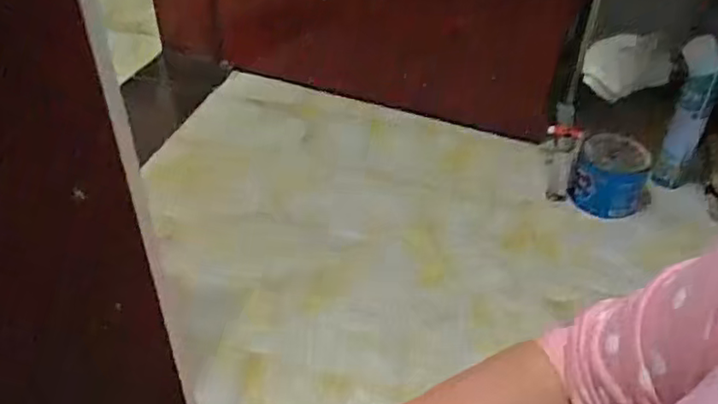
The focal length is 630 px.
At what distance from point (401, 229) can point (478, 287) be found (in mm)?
377

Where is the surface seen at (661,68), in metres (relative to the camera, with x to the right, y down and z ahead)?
(0.766, -0.339, 1.594)

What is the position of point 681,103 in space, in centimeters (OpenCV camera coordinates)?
(74.4, -22.8, 145.1)

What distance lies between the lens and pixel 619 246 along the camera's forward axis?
1466 millimetres

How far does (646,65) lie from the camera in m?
1.588

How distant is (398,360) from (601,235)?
651 millimetres

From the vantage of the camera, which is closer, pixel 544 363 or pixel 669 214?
pixel 544 363

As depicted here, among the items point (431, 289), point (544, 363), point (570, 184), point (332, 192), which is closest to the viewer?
point (544, 363)

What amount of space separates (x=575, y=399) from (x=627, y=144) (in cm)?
126.6

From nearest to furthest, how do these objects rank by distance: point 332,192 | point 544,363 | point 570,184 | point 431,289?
point 544,363 < point 431,289 < point 570,184 < point 332,192

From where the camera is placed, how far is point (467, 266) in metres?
1.331

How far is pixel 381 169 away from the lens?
5.166 ft

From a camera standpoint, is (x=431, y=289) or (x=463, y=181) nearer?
(x=431, y=289)

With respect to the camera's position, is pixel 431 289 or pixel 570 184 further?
pixel 570 184

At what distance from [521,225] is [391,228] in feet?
1.057

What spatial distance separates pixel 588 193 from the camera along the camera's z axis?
144.5 centimetres

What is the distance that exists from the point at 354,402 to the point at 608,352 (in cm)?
73.7

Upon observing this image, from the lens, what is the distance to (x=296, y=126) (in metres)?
1.555

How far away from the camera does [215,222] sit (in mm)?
1428

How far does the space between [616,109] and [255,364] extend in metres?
1.074

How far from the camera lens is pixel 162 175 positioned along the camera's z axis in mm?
1497

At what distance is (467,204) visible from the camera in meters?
1.546

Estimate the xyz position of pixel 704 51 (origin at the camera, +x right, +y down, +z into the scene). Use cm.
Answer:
(79.2, -34.4, 144.2)
